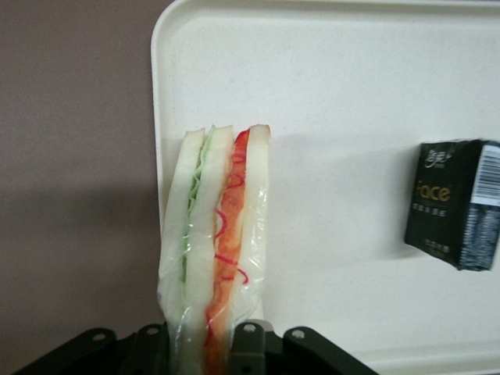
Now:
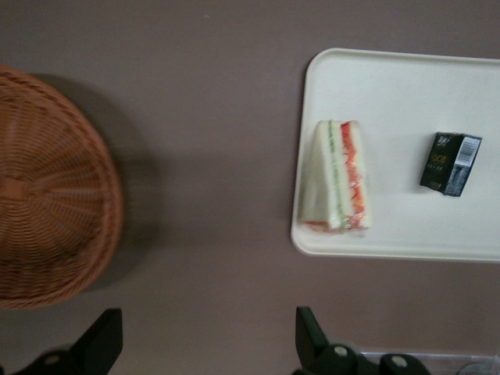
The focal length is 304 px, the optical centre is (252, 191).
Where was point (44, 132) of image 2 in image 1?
out of view
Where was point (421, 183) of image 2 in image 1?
[407, 242]
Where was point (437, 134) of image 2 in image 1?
[424, 147]
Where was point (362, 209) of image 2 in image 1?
hidden
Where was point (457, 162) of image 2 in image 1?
[476, 201]
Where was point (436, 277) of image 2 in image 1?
out of view
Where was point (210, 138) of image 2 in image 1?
out of view
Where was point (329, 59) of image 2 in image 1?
[197, 20]
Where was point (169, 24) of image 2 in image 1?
out of view
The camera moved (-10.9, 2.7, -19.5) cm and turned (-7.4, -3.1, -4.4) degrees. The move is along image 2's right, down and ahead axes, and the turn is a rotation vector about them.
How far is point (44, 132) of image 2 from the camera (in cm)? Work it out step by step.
Same point in image 1: out of view, so can't triangulate
Depth ≈ 36.9 cm
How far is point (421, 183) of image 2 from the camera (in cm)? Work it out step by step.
Same point in image 1: (407, 242)
Lens distortion: small
With the camera's turn undone = (407, 242) rotated by (7.4, 3.1, 4.4) degrees = (423, 216)
Parallax in y = 216 − 183 = 33 px
Pixels from centre = 216 − 191 = 25 px
Depth = (focal length × move down − pixels from centre × move ahead) / parallax = (304 × 2.7 − 25 × (-19.5)) / 33 = (820.8 − (-487.5)) / 33 = 1308.3 / 33 = 39.6 cm
